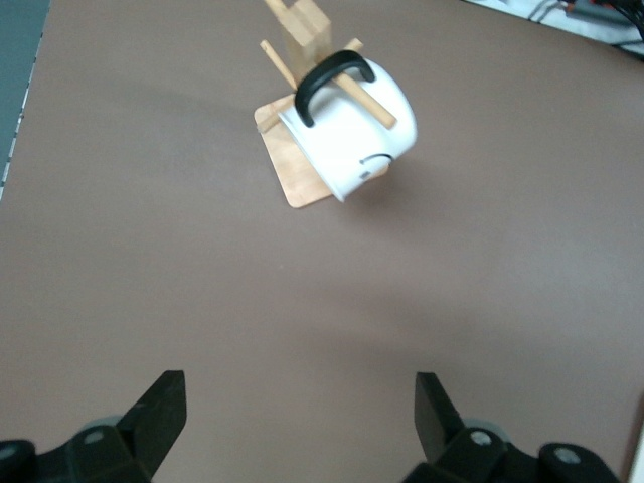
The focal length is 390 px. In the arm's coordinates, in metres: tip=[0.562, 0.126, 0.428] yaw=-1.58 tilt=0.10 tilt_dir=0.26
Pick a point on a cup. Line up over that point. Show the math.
Cup: at (354, 133)
Spot straight below the gripper: (327, 288)
Error right in the image ≈ 0.033 m
Error up in the image ≈ 0.148 m
Image right, in the arm's axes = (cos(yaw), sin(yaw)) = (cos(-1.58), sin(-1.58)) = (-0.009, -1.000)
Image up, in the arm's axes = (-sin(yaw), cos(yaw)) = (1.000, -0.009)
Move = error right × image right + error up × image up = 0.033 × (-0.009, -1.000) + 0.148 × (1.000, -0.009) = (0.148, -0.034) m
Goal = tip + move = (0.562, 0.126) + (0.148, -0.034) = (0.710, 0.092) m
Length of the move = √(0.148² + (-0.034)²) = 0.152 m
Lined up to begin with (within 0.02 m)? 0.152 ≥ 0.02, so no
